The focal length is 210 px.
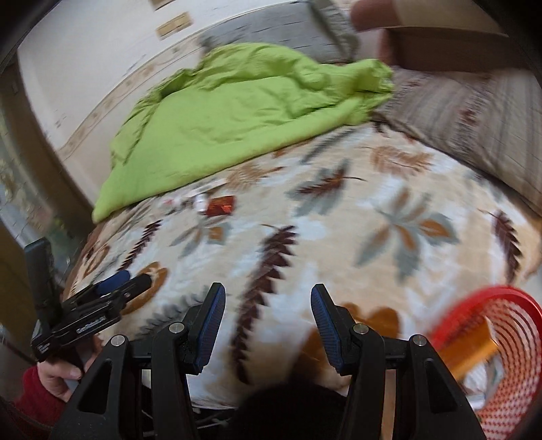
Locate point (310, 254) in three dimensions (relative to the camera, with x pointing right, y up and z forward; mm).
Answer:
(58, -28, 274)

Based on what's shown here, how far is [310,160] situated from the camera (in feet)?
1.502

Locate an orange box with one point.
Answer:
(474,351)

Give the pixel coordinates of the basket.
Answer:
[504, 354]

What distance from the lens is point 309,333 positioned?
204 mm

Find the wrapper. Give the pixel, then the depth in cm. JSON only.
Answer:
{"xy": [220, 205], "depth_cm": 41.7}

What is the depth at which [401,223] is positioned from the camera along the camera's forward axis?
0.247 m

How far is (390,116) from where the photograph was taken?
0.431 m

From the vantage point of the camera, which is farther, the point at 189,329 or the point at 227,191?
the point at 227,191

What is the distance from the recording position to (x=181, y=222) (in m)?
0.478

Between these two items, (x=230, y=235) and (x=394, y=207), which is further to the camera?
(x=230, y=235)

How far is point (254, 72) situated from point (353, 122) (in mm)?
406

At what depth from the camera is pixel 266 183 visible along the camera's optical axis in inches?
17.82

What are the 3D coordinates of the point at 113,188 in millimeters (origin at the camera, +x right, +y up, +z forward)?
(-631, 187, 670)

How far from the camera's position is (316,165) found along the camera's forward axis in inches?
17.01

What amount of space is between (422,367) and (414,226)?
0.243 metres

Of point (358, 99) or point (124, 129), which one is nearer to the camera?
point (358, 99)

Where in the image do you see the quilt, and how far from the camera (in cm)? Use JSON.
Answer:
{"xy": [237, 108], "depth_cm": 61.3}

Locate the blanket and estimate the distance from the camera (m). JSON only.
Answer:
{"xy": [338, 237], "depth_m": 0.277}

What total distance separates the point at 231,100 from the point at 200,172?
29.0 centimetres

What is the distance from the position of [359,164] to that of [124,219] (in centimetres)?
77.3

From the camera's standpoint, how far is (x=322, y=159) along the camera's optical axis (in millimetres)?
444
